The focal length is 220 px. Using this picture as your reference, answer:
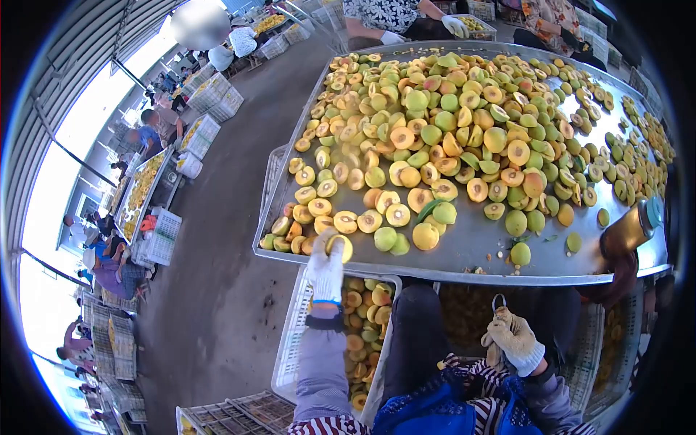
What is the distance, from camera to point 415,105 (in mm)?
545

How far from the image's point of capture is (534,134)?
1.279 feet

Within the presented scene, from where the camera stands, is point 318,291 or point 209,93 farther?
point 209,93

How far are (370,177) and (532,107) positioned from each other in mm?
553

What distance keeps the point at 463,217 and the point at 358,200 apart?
11.59 inches

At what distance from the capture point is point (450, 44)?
0.792m

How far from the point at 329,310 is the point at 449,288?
52.7 centimetres

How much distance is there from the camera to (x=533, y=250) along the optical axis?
15.07 inches

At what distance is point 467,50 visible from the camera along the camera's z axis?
771mm

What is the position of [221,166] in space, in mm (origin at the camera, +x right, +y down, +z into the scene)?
(-1198, -486, 1927)

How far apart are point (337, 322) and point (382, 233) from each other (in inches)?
9.24

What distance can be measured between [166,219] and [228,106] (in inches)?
61.31

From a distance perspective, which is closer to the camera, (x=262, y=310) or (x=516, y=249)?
(x=516, y=249)

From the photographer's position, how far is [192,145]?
2015mm

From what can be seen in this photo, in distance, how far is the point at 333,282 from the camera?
391mm

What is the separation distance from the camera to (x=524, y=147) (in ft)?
1.291

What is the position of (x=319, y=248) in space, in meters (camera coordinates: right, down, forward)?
(-0.046, 0.065, 0.438)

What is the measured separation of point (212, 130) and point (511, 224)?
2877mm

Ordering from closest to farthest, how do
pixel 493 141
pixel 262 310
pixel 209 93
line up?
pixel 493 141, pixel 262 310, pixel 209 93

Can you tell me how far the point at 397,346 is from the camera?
0.404 meters

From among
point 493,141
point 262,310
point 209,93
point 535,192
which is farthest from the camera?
point 209,93

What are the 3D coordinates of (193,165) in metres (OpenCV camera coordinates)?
(-1.610, -0.538, 1.960)
